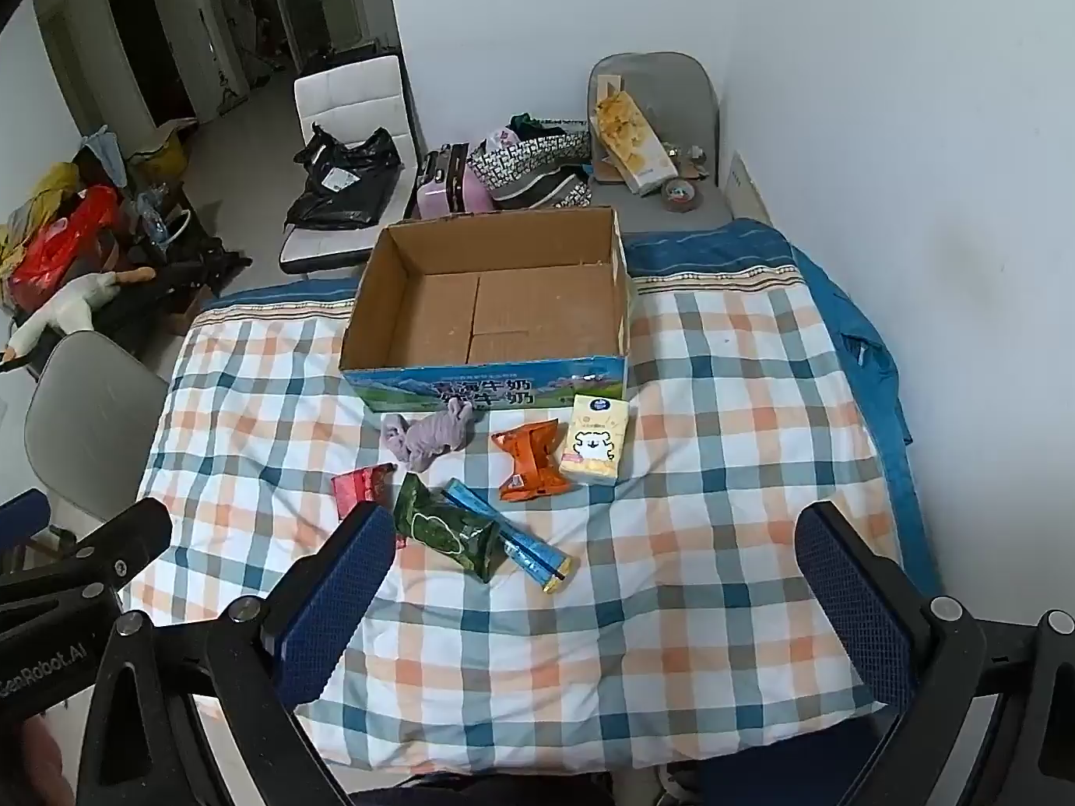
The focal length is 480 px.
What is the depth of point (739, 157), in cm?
144.6
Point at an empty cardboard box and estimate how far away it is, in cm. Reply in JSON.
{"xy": [364, 298], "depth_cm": 67.7}
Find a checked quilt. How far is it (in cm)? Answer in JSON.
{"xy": [715, 461], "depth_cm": 66.6}
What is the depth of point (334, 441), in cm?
66.3
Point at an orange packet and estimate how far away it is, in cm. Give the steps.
Pixel: (532, 458)
Edges: (522, 425), (537, 497)
Apparent size = sqrt((537 - 522)^2 + (497 - 425)^2) = 74 px
Actual size: about 9.8 cm
Depth = focal length * actual size / apparent size = 480 * 9.8 / 74 = 63.6 cm
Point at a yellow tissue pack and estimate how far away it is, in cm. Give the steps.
Pixel: (595, 440)
Edges: (584, 483), (603, 397)
Apparent size = sqrt((603 - 584)^2 + (483 - 397)^2) = 88 px
Actual size: about 11.8 cm
Depth = focal length * actual size / apparent size = 480 * 11.8 / 88 = 64.4 cm
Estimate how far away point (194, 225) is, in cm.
201.4
